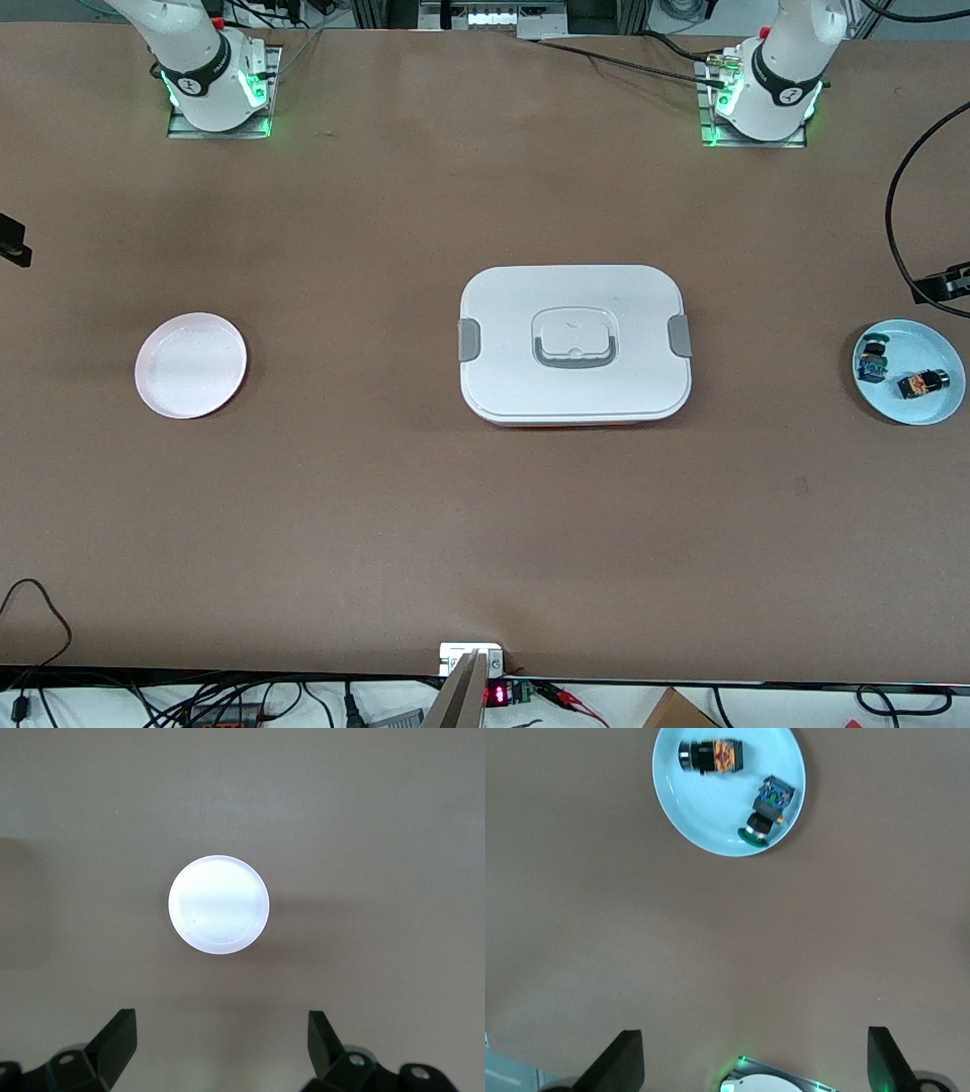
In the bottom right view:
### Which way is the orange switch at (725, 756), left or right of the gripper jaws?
Left.

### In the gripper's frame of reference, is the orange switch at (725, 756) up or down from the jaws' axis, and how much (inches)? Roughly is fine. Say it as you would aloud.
Seven inches up.

